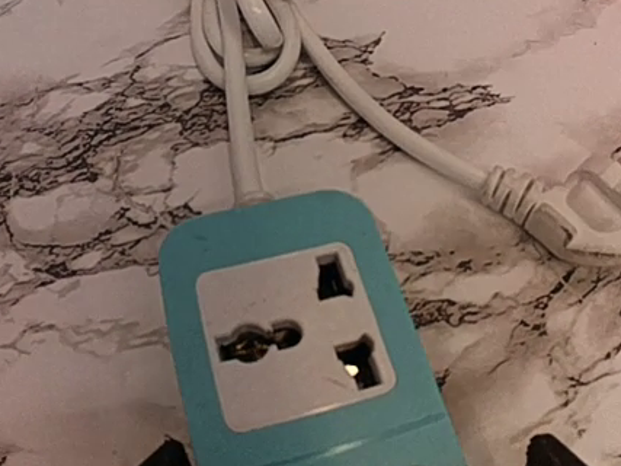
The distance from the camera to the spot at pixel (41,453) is 0.107 m.
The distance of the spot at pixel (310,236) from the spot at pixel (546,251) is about 0.082 m.
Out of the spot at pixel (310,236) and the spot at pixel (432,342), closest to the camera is the spot at pixel (310,236).
